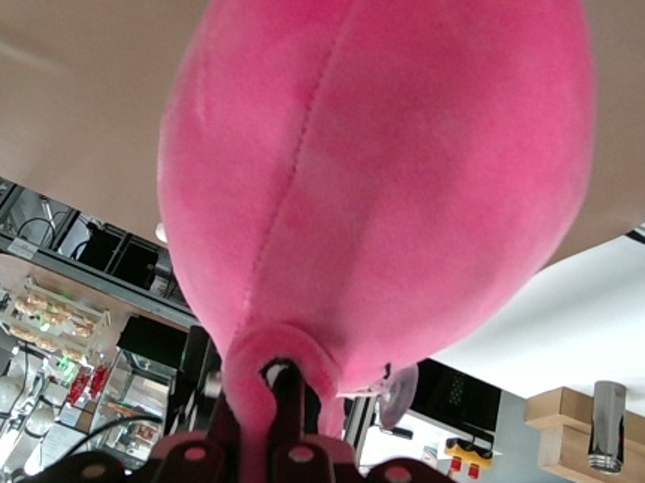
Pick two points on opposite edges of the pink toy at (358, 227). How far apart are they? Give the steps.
Actual size ≈ 12.1 cm
Endpoints: (182, 65), (471, 331)
Size in the image = √((471 − 182)² + (331 − 65)²) = 393 px
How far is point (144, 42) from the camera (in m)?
0.760
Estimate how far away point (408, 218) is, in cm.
15.8
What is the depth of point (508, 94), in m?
0.166
